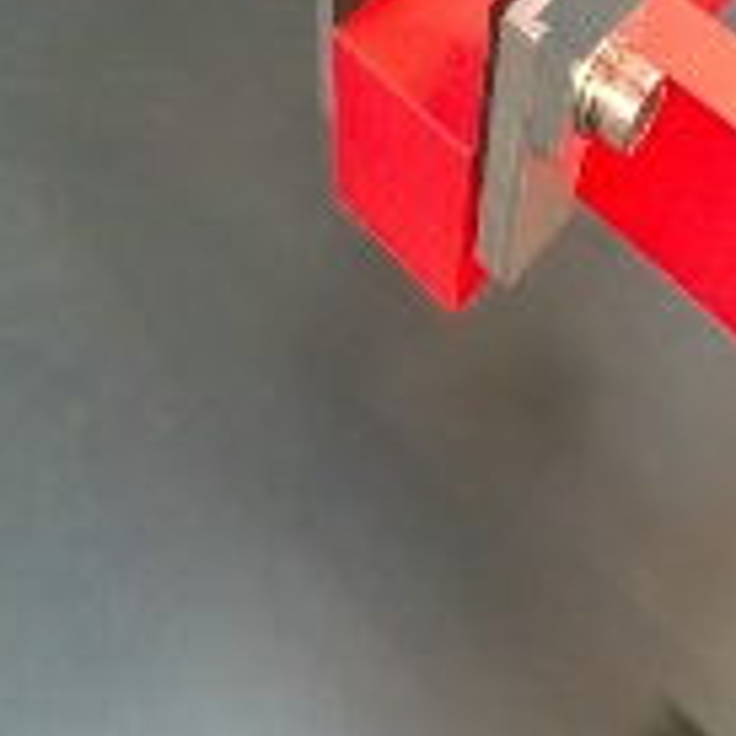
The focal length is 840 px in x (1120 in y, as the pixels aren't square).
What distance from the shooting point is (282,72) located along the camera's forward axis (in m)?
0.269

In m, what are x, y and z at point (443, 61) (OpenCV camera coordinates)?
(0.013, -0.040, 0.146)

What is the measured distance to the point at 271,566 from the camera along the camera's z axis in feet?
0.662

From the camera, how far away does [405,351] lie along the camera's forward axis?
22.6 centimetres

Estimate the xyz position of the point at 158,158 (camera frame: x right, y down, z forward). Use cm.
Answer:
(-6.3, -4.8, 25.3)

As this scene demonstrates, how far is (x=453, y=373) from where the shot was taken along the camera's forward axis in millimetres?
224

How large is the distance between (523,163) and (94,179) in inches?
6.39

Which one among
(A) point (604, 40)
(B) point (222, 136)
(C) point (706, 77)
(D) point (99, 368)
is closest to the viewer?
(A) point (604, 40)

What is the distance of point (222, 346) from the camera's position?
226 mm

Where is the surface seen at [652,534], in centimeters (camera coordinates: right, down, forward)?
(7.0, 3.1, 20.6)

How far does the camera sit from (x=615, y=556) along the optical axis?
204 millimetres

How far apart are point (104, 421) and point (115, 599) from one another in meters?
0.036

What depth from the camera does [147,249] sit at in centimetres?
23.9

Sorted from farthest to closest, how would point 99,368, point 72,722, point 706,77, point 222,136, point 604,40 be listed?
1. point 222,136
2. point 99,368
3. point 72,722
4. point 706,77
5. point 604,40

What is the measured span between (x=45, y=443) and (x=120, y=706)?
56mm

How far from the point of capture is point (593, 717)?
0.616 ft

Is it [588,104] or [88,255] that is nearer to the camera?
[588,104]

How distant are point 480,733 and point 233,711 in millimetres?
54

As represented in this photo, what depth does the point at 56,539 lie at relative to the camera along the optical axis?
203 mm

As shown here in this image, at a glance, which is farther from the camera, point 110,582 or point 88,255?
point 88,255

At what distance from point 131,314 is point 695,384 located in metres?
0.153

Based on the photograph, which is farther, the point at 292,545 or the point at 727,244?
the point at 292,545

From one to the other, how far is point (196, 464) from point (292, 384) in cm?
2.9
